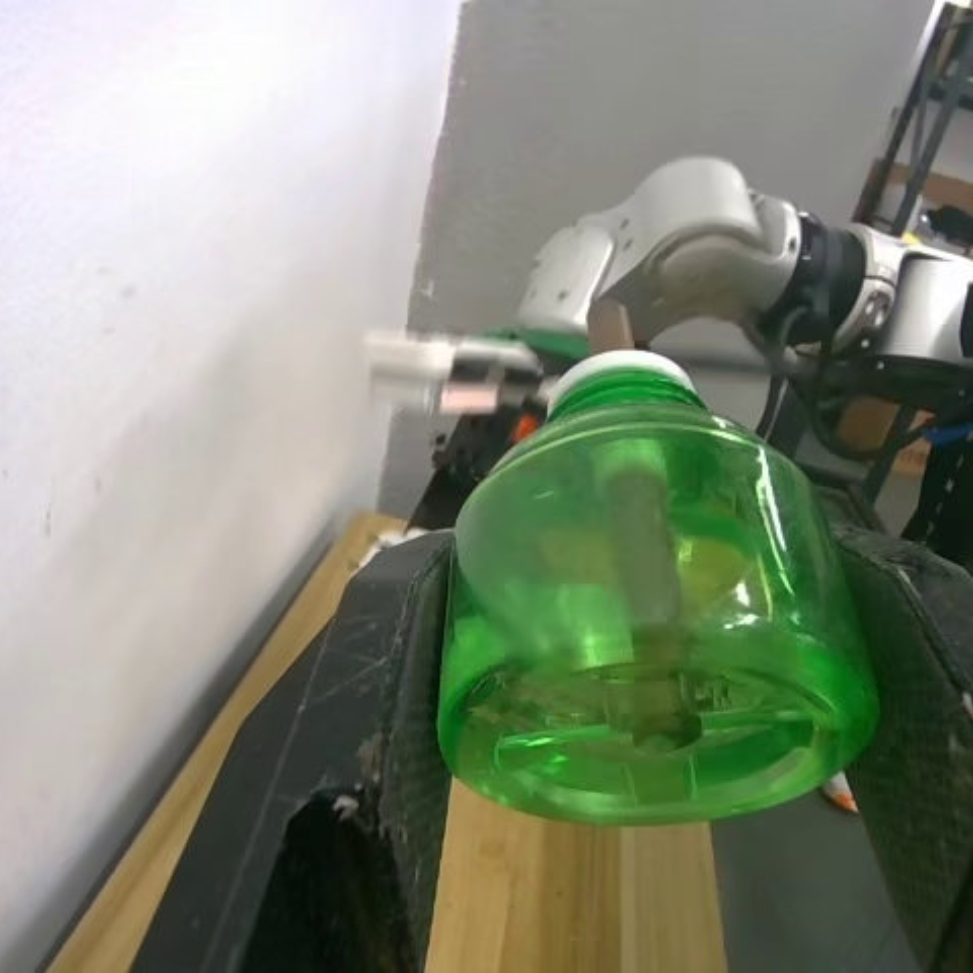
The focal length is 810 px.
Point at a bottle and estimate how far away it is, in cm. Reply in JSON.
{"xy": [657, 659], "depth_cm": 6.8}
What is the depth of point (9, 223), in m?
0.219
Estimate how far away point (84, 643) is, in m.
0.311
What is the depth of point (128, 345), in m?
0.291
